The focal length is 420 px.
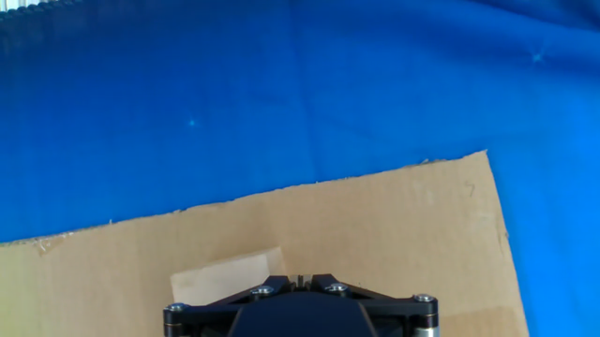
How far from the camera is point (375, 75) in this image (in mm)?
319

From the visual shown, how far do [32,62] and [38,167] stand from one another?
86mm

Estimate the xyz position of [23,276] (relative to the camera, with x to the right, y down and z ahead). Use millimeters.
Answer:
(-217, 79, 329)

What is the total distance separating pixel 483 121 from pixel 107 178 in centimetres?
28.8

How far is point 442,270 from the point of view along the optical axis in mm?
302

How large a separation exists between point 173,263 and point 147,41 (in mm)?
175

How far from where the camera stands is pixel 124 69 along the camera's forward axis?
0.337 metres

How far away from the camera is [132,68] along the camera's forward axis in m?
0.337

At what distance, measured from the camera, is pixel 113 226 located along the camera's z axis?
12.85 inches

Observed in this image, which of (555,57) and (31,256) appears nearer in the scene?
(555,57)

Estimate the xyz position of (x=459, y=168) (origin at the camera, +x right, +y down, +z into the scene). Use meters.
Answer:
(0.113, -0.005, 0.306)

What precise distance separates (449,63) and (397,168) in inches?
3.44

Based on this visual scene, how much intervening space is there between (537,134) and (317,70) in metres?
0.166

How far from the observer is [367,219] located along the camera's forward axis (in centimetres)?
30.9

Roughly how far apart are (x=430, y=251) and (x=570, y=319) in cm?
10.7

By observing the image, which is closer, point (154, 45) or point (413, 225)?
point (413, 225)

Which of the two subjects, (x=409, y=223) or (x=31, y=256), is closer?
(x=409, y=223)

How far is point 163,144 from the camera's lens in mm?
330

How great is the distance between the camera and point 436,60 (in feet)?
1.034

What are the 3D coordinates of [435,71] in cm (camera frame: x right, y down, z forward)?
(9.8, -7.6, 31.5)

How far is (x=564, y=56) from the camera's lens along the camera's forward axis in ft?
1.002
